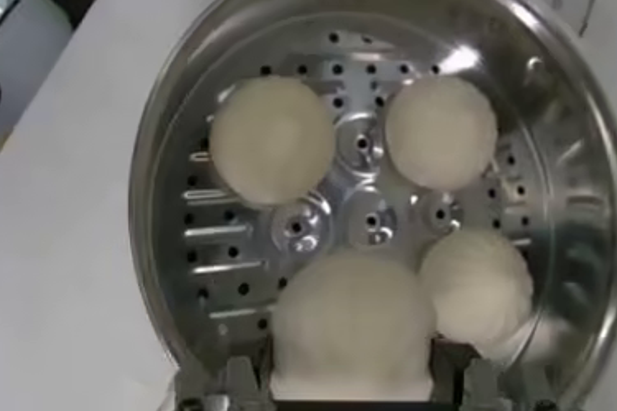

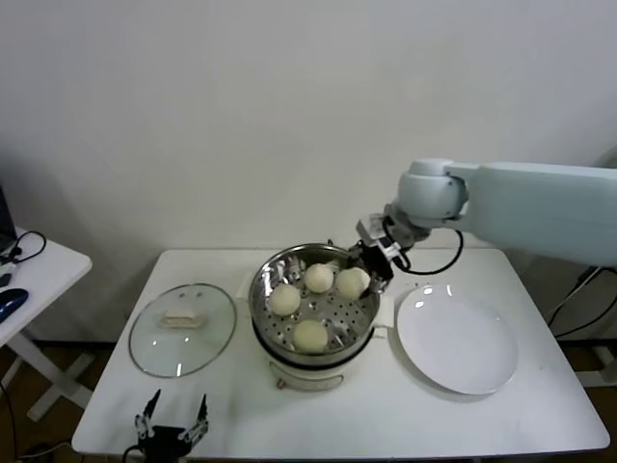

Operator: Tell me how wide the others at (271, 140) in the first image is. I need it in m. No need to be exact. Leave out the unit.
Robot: 0.08
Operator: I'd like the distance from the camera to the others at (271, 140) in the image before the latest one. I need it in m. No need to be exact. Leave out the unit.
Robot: 0.31
